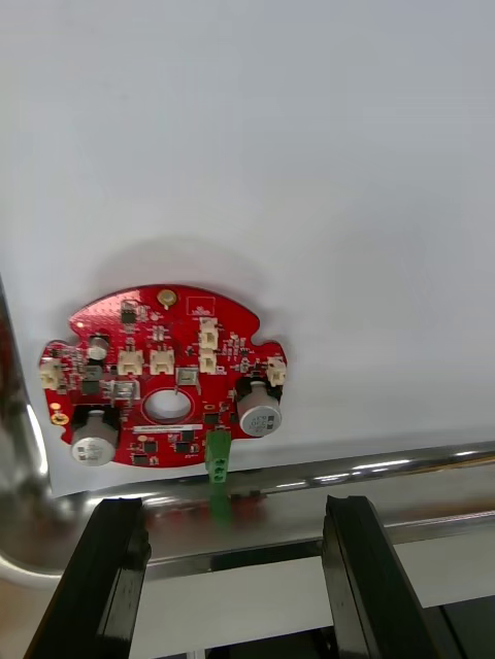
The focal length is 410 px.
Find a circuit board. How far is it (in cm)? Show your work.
Position in the image: (121, 353)
Edge pixels: (48, 404), (280, 347)
Span in the image = √((280 - 48)² + (404 - 347)²) = 239 px
Real span ≈ 9.1 cm
Distance from the camera = focal length × real span / span in the image = 410 × 9.1 / 239 = 15.6 cm
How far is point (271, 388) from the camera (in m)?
0.156
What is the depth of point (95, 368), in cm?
14.5
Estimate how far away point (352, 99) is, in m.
0.138
